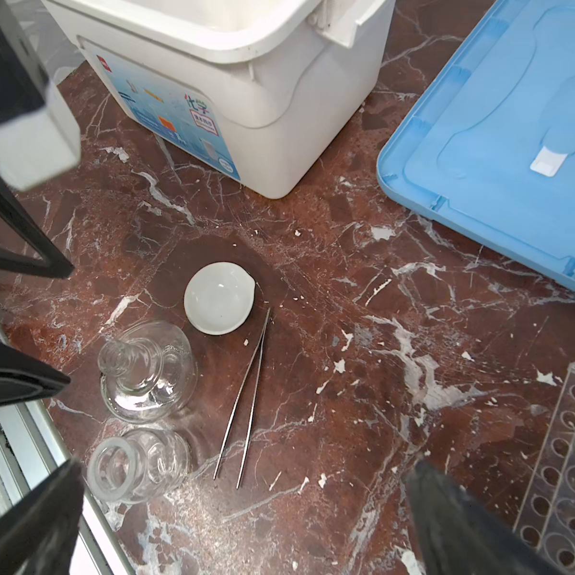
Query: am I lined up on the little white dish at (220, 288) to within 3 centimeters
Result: No.
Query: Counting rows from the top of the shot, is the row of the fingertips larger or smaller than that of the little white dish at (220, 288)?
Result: Larger.
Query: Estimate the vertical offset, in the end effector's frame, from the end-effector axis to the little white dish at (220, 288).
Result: 4.9 centimeters down.
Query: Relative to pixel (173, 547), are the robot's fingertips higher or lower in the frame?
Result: Higher.
